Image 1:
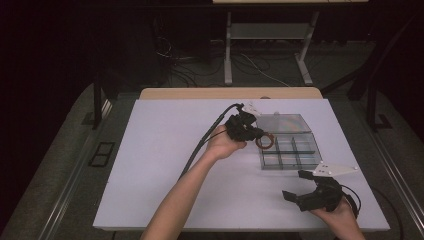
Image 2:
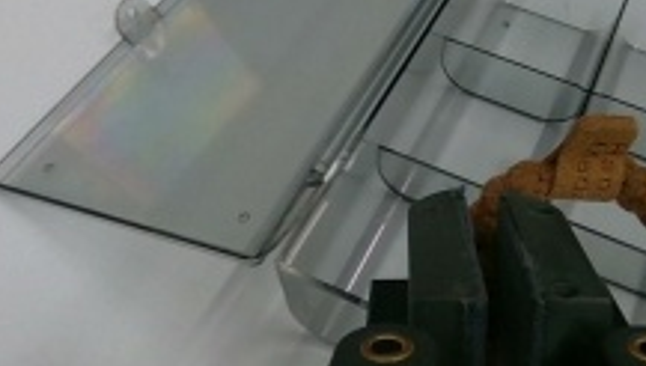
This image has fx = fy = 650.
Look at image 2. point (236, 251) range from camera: 23.0 cm
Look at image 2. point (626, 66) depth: 26.3 cm
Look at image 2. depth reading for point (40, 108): 27.1 cm
